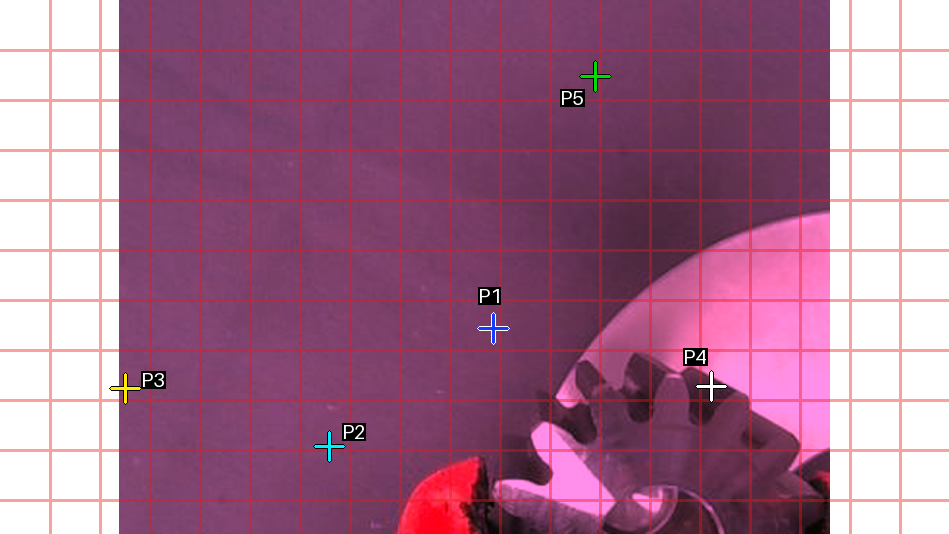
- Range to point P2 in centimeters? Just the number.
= 14.5
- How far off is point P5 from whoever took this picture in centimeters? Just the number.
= 14.7
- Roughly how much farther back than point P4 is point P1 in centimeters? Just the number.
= 5.4
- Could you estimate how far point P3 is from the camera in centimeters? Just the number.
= 14.9
